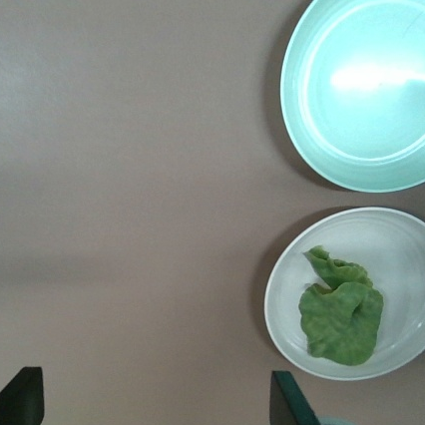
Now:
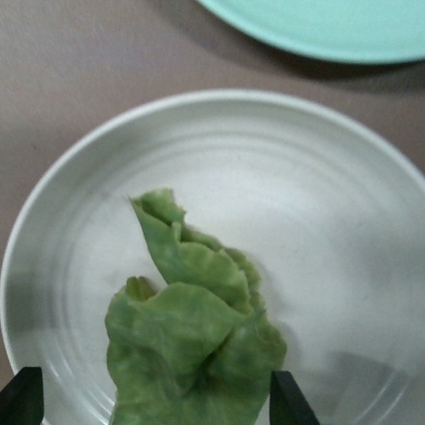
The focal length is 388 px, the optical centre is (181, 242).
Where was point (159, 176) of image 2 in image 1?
[316, 241]
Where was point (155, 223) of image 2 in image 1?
[320, 260]
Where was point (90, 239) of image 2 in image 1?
[289, 274]
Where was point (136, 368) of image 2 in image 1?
[316, 324]
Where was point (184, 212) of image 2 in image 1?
[328, 252]
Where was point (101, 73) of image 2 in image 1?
[282, 205]
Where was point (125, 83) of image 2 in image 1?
[293, 207]
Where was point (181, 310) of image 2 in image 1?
[345, 292]
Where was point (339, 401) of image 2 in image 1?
[408, 314]
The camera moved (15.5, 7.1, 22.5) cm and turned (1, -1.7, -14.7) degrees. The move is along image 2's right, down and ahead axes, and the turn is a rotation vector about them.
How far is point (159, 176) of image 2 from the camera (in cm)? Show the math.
Match in image 1: (316, 241)
Lens distortion: small
With the camera's turn undone = (316, 241) rotated by (-1, 1.7, 14.7) degrees = (324, 284)
Parallax in x = 324 - 159 = 165 px
Pixels from centre = 324 - 181 = 143 px
Depth = (focal length × move right - pixels from centre × move ahead) / parallax = (388 × 15.5 - 143 × 22.5) / 165 = (6014 - 3217.5) / 165 = 2796.5 / 165 = 16.9 cm
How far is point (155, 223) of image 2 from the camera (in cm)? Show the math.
Match in image 1: (320, 260)
Lens distortion: small
With the camera's turn undone = (320, 260) rotated by (-1, 1.7, 14.7) degrees = (323, 304)
Parallax in x = 323 - 155 = 168 px
Pixels from centre = 323 - 181 = 142 px
Depth = (focal length × move right - pixels from centre × move ahead) / parallax = (388 × 15.5 - 142 × 22.5) / 168 = (6014 - 3195) / 168 = 2819 / 168 = 16.8 cm
